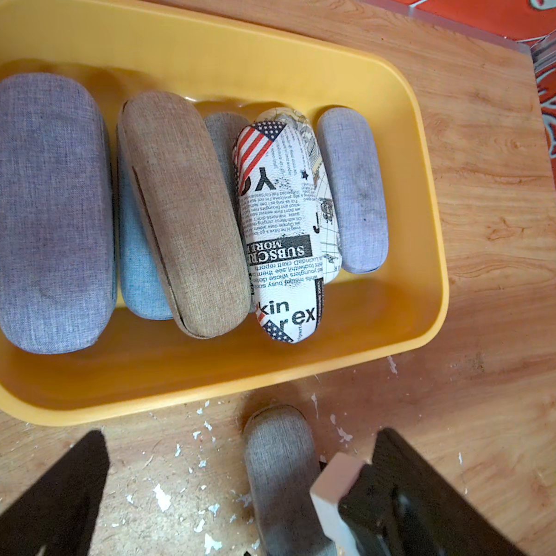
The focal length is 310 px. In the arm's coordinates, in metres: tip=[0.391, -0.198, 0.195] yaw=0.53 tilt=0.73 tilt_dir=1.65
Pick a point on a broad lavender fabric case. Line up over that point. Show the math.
Broad lavender fabric case: pixel (49, 182)
Spot straight below the gripper: (175, 388)
Offset right in the picture ≈ -0.078 m
Offset up in the picture ≈ 0.115 m
Picture right, in the arm's axes = (cos(yaw), sin(yaw)) = (cos(0.53), sin(0.53)) = (0.863, 0.506)
Picture up, in the arm's axes = (-sin(yaw), cos(yaw)) = (-0.506, 0.863)
Move = offset right · picture right + offset up · picture up = -0.078 · (0.863, 0.506) + 0.115 · (-0.506, 0.863) = (-0.126, 0.060) m
Target = tip + move = (0.391, -0.198) + (-0.126, 0.060) = (0.265, -0.138) m
Distance to move = √((-0.126)² + 0.060²) = 0.140 m
Lined up before moving (within 0.02 m)? 0.140 ≥ 0.02, so no
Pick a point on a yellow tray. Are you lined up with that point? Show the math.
Yellow tray: pixel (129, 47)
Spot straight below the gripper: (175, 388)
Offset right in the picture ≈ -0.038 m
Offset up in the picture ≈ 0.226 m
Picture right, in the arm's axes = (cos(yaw), sin(yaw)) = (cos(0.53), sin(0.53)) = (0.863, 0.506)
Picture up, in the arm's axes = (-sin(yaw), cos(yaw)) = (-0.506, 0.863)
Move = offset right · picture right + offset up · picture up = -0.038 · (0.863, 0.506) + 0.226 · (-0.506, 0.863) = (-0.147, 0.176) m
Target = tip + move = (0.391, -0.198) + (-0.147, 0.176) = (0.244, -0.022) m
Distance to move = √((-0.147)² + 0.176²) = 0.229 m
Lined up (within 0.02 m)? 0.229 ≥ 0.02, so no
